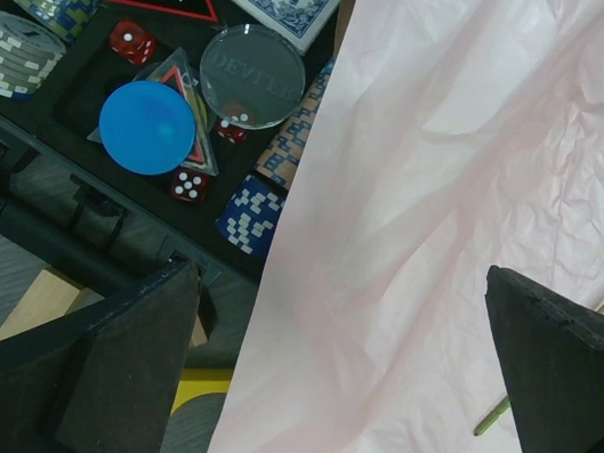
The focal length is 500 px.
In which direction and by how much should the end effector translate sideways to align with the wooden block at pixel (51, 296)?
Left by 16.9 centimeters.
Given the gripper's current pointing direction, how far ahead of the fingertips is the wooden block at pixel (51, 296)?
6.4 centimeters.
